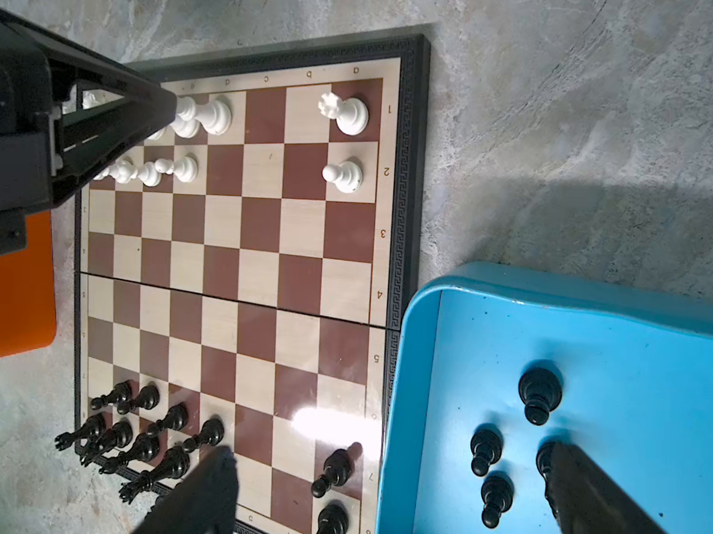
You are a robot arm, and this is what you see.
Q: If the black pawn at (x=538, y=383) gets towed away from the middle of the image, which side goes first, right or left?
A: right
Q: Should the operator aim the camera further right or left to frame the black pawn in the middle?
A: right
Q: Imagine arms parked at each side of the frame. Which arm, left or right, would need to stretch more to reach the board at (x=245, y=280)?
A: right
